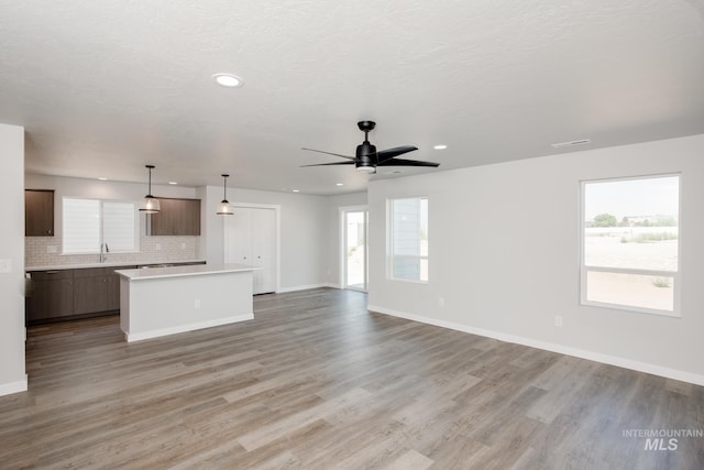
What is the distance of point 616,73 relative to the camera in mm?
2164

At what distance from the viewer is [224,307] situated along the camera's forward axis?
18.6 ft

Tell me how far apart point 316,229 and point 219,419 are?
6635 millimetres

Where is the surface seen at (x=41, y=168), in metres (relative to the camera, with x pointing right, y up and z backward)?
(-4.69, 1.00, -5.36)

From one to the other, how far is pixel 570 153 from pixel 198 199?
22.0ft

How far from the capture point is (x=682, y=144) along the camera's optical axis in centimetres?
357

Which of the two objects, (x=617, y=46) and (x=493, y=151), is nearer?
(x=617, y=46)

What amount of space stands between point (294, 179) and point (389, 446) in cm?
483

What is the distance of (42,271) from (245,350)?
385 centimetres

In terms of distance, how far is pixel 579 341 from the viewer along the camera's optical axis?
422cm

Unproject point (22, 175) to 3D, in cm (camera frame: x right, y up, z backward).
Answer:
(-299, 54, -323)

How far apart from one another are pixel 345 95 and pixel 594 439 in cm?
302

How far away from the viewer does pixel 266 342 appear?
4.70 m

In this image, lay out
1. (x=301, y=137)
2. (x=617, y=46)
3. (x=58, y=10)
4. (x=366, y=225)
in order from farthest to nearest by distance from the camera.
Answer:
(x=366, y=225) → (x=301, y=137) → (x=617, y=46) → (x=58, y=10)

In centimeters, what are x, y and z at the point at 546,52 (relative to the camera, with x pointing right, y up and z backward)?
(105, 99, -192)

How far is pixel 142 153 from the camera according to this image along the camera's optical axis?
4297 millimetres

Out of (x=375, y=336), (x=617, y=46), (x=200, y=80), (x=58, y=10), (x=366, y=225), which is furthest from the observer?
(x=366, y=225)

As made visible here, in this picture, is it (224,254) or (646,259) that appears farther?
(224,254)

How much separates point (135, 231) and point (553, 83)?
23.8 ft

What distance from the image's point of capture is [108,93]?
247 cm

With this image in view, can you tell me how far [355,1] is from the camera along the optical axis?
1.50 meters

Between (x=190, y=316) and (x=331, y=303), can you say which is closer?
(x=190, y=316)

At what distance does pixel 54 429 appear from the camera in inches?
104
